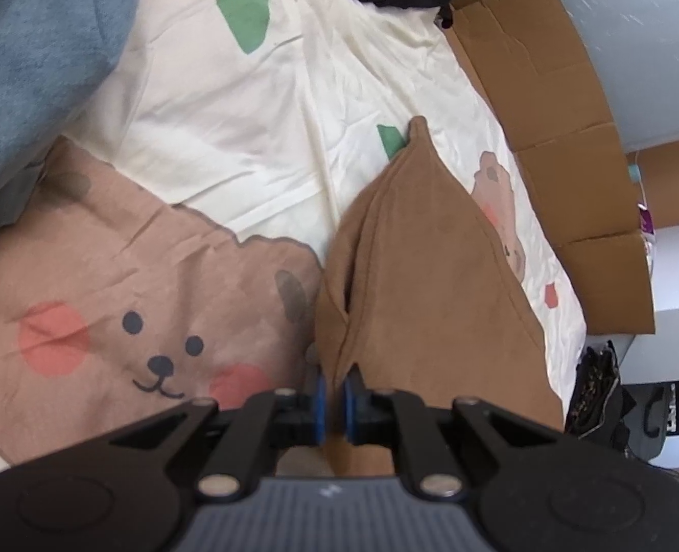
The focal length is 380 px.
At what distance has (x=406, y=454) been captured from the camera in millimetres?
71

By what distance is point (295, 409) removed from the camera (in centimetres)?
10.5

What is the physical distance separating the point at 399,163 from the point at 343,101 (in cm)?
7.4

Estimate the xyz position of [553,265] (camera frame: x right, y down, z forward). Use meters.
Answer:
(0.428, -0.021, 0.672)

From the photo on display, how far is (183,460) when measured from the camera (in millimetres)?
70

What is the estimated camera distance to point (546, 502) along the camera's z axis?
5.0 cm

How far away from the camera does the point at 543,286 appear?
61.3cm

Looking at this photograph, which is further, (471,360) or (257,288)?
(471,360)

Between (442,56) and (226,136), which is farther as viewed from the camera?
(442,56)

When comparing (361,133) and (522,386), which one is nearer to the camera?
(361,133)

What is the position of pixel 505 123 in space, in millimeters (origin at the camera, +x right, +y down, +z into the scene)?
(332, -304, 660)

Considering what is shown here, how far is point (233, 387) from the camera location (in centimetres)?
20.4

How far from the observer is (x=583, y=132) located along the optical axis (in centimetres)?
57.8

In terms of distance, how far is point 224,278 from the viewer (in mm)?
211

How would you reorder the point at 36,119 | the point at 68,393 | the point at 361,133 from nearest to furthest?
the point at 36,119 < the point at 68,393 < the point at 361,133

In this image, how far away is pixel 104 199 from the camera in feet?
0.538

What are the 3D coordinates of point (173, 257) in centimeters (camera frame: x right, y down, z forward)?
(-8.8, -1.0, 18.7)

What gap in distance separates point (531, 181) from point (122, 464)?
0.803 metres

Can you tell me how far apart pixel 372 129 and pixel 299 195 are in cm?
12.0

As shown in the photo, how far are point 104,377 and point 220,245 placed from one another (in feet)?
0.330

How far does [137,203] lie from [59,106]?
7.4cm

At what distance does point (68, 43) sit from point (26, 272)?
10.6 centimetres

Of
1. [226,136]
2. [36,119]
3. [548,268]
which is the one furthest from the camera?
[548,268]
